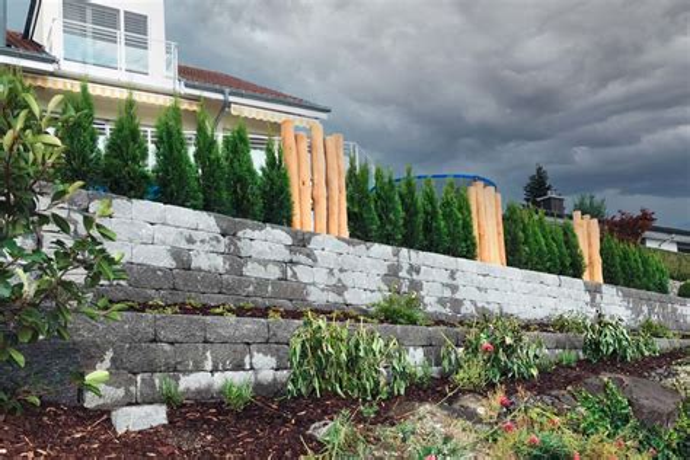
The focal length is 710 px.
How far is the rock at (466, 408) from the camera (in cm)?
588.7
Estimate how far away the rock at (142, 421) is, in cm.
434.4
